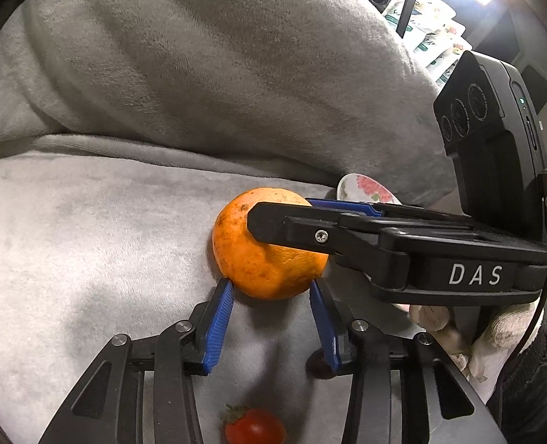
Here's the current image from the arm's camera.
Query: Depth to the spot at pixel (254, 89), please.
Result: 13.4 centimetres
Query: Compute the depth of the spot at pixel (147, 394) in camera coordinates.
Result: 7.7 centimetres
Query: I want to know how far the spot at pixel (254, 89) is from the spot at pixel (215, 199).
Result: 9.0 centimetres
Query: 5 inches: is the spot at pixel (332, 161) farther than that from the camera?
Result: yes
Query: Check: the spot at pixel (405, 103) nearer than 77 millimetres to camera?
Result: no
